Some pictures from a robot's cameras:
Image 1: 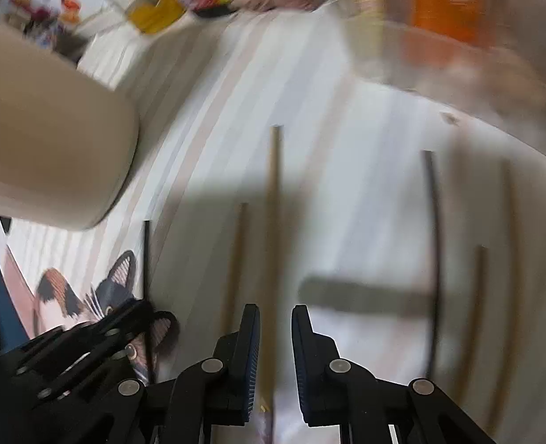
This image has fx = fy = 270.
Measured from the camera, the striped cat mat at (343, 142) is 169 millimetres away.
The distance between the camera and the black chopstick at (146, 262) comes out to 199 millimetres.
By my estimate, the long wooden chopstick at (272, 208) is 169 millimetres from the camera.
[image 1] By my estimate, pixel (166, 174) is 212 millimetres from the camera.
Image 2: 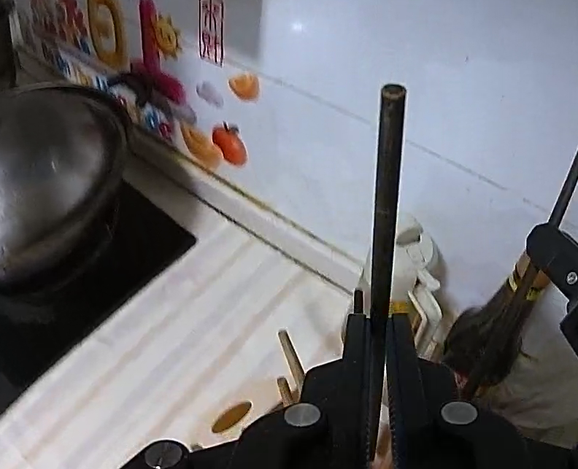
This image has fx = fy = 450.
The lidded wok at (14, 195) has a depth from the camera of 418 millimetres.
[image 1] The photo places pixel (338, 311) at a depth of 152 millimetres.
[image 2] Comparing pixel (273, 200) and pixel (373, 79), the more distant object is pixel (273, 200).
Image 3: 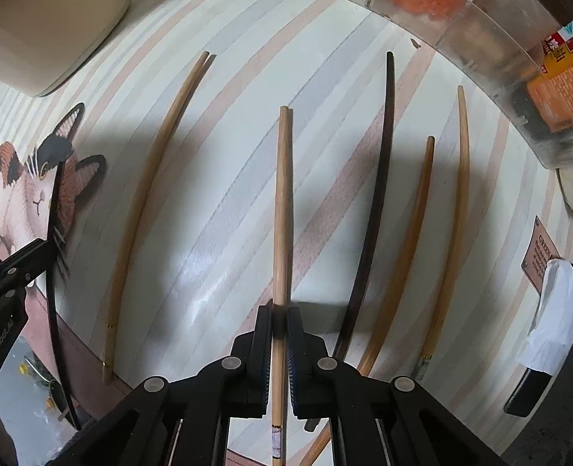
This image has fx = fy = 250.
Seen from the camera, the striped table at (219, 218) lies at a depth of 138 millimetres.
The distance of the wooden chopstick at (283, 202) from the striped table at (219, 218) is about 39 millimetres.
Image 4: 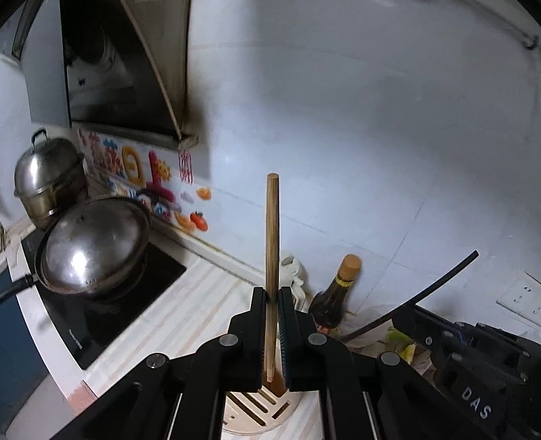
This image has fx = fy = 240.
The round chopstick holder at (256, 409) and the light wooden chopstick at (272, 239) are 219 millimetres apart.
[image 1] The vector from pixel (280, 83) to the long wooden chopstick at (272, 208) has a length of 102 millimetres.
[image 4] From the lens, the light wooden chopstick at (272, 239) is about 128 millimetres away.
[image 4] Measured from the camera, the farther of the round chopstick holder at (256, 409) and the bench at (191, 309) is the bench.
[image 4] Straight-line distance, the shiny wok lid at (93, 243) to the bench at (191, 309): 273 millimetres.
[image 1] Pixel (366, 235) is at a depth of 155 millimetres.
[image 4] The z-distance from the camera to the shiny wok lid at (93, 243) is 407 millimetres.
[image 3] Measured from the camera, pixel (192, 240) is 139 millimetres away.
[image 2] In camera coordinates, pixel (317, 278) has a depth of 555 millimetres.
